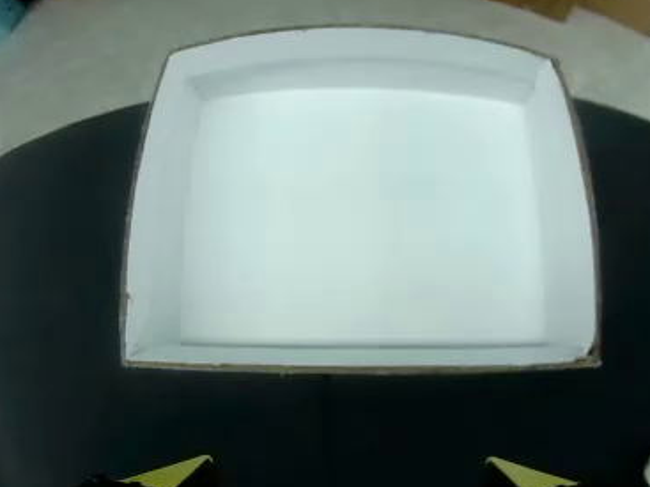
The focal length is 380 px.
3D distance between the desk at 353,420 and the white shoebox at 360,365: 11.1 centimetres
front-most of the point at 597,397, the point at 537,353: The point at 537,353
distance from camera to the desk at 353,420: 32.2 centimetres
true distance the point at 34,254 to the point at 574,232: 61.8 centimetres
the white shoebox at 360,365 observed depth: 24.6 centimetres
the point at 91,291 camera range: 37.4 centimetres
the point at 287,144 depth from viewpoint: 38.4 centimetres
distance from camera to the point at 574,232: 27.6 centimetres
